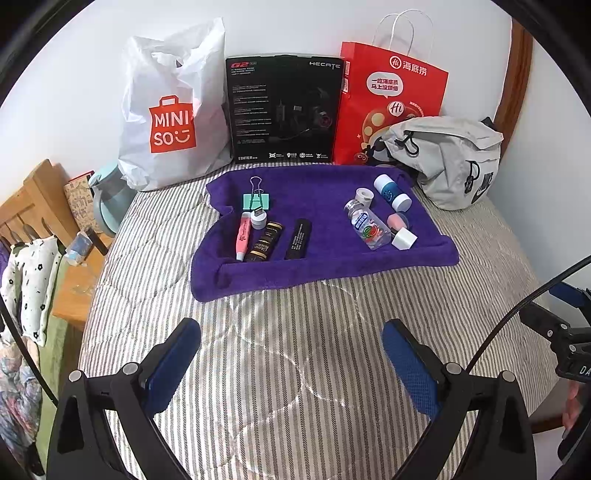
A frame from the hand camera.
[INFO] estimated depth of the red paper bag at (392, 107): 33 centimeters
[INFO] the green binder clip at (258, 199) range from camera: 35 centimeters
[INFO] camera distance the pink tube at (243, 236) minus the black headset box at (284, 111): -5 centimeters
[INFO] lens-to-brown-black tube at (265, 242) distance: 31 centimeters
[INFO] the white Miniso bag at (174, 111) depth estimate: 28 centimeters
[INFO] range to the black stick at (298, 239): 31 centimeters
